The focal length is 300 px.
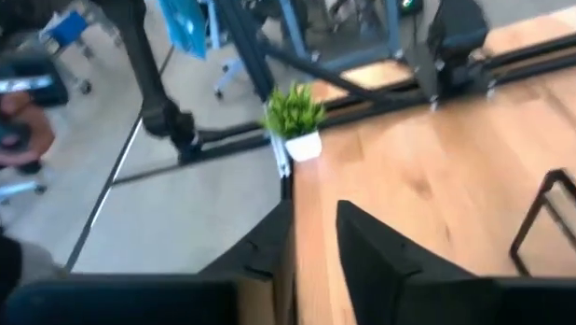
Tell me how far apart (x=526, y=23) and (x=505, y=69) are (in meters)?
0.18

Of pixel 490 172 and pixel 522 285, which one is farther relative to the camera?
pixel 490 172

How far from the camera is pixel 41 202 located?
2430mm

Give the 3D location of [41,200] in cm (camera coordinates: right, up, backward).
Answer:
(-200.1, -30.7, -245.0)

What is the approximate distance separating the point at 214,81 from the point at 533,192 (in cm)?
267.8

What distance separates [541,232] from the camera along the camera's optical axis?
40.3cm

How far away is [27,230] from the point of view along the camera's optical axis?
224.5 centimetres

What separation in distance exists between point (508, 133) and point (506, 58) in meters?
0.20

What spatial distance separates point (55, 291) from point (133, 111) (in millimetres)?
3312

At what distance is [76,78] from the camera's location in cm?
366.2

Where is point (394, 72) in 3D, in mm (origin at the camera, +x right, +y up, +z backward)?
(252, 213, -710)

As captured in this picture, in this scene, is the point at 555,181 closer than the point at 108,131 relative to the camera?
Yes

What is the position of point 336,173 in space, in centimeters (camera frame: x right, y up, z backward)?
(9.2, -2.1, -58.5)

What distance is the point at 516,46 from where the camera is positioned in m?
0.63

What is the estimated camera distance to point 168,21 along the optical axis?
6.755ft

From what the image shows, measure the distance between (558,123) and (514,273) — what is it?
0.28 metres

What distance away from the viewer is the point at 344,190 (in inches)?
21.79

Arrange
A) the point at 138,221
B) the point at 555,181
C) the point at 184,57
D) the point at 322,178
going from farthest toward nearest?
the point at 184,57, the point at 138,221, the point at 322,178, the point at 555,181

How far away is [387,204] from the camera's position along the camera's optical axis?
0.51 meters

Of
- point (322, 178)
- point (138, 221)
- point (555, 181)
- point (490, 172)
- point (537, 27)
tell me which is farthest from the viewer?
point (138, 221)

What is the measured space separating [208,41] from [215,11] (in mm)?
1857

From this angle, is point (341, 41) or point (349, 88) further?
point (341, 41)

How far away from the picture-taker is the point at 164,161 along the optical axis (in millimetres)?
2253
